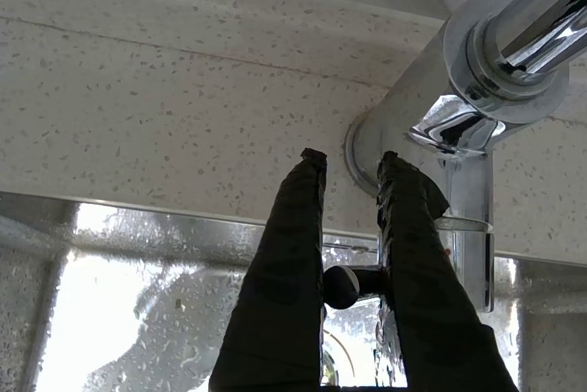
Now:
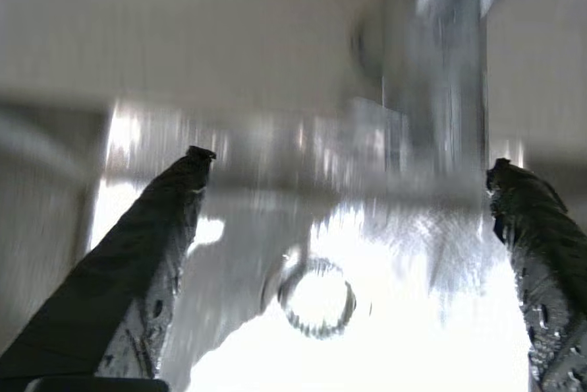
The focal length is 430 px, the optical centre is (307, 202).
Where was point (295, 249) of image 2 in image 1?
hidden
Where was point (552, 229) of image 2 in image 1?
on the gripper
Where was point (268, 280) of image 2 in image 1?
hidden
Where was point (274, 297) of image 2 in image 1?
hidden
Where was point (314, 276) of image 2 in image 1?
hidden
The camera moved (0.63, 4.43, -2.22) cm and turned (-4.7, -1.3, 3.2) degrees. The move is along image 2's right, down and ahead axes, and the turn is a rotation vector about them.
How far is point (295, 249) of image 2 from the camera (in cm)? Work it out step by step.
Match in image 1: hidden, so can't triangulate
Depth ≈ 41.3 cm
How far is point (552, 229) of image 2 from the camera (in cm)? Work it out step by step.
Match in image 1: it moves with the camera, so can't triangulate
Depth ≈ 10.1 cm
